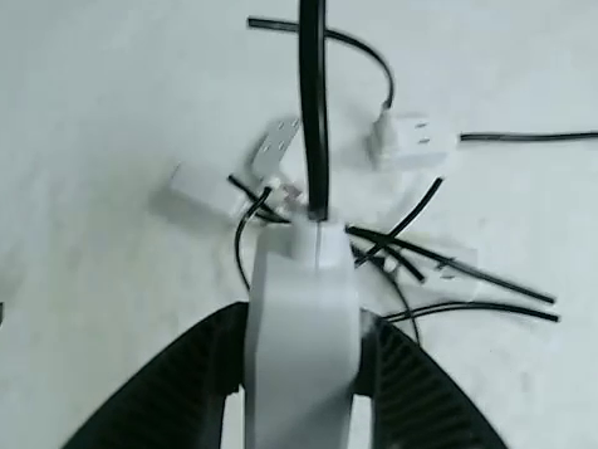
Judging from the image, how far is point (573, 323) from point (99, 47) (cm)? Answer: 38.6
please estimate depth for point (573, 323)
[cm] Answer: 33.7
Quick one: point (260, 13) nearer the lens than point (333, 194)? Answer: No
is point (64, 437) more distant from the lens than point (42, 111) Answer: No
I want to know how far point (581, 355) is from the camera. [cm] Answer: 33.0
